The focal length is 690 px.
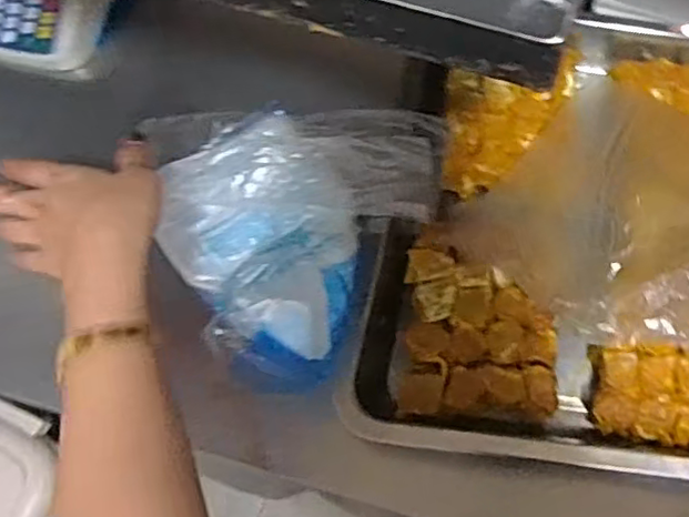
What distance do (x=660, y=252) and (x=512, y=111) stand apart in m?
0.205

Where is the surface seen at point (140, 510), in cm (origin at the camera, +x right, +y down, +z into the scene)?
(-8.7, 11.4, 36.0)

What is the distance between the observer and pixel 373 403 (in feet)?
1.637

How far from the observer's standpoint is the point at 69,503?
1.170 feet

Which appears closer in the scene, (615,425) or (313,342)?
(615,425)

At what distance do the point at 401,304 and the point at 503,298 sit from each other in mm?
86

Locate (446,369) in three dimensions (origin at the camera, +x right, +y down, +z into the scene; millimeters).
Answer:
(75, 79, 497)

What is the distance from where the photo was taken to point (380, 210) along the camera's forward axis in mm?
527

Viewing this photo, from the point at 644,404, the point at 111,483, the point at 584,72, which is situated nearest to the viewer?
the point at 111,483

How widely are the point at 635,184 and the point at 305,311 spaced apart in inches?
9.96

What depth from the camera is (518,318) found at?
1.647 ft

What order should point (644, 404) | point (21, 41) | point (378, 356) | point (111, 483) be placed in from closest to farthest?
point (111, 483) < point (644, 404) < point (378, 356) < point (21, 41)

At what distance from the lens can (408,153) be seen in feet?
1.731

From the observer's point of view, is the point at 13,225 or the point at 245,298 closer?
the point at 13,225

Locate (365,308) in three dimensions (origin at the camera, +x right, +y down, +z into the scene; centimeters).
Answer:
(1.8, 3.5, 50.3)

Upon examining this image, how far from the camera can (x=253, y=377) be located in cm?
50.9

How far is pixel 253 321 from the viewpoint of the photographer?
1.745ft

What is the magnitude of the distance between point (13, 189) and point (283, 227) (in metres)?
0.174

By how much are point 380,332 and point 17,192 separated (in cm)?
24.3

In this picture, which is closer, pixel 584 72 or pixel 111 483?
pixel 111 483

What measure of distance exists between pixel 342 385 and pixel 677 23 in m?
0.457

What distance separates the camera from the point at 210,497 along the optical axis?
4.317 ft

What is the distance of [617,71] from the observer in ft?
1.878
